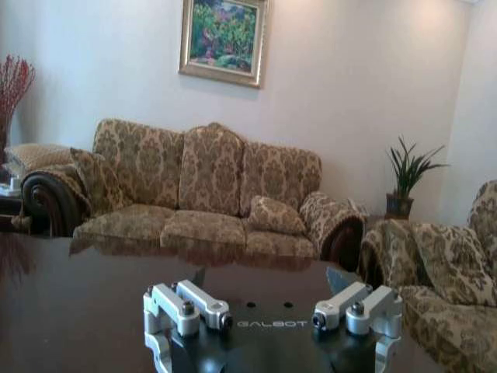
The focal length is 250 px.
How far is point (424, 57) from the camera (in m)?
2.698
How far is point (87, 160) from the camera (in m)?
1.755
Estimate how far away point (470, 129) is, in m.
2.588
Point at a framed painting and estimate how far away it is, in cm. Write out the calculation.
Pixel: (223, 33)
Endpoints: (182, 39), (263, 43)
Apparent span = √((263 - 182)² + (43 - 39)²) = 81 px
Real span ≈ 78.7 cm
Depth = focal length × real span / apparent span = 250 × 78.7 / 81 = 242.9 cm
